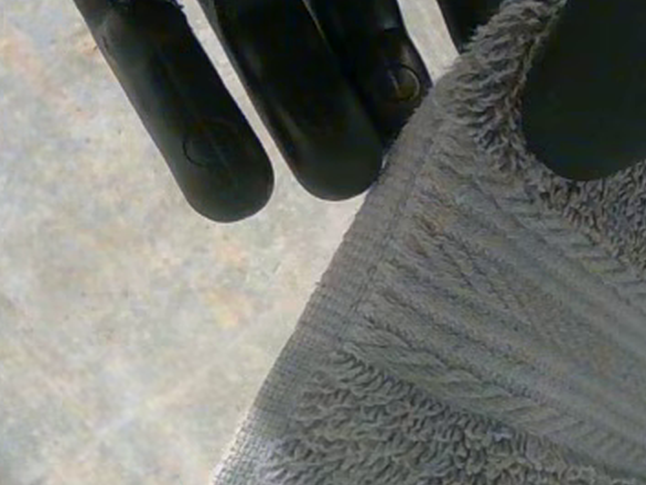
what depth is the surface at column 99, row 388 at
693 mm.
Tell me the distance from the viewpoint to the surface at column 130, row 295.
682 mm.
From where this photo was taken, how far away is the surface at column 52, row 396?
689 mm.
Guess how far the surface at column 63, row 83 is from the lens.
646 mm.
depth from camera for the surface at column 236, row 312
696 mm.
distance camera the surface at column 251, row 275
692 mm.
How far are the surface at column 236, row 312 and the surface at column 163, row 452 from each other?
150 mm.
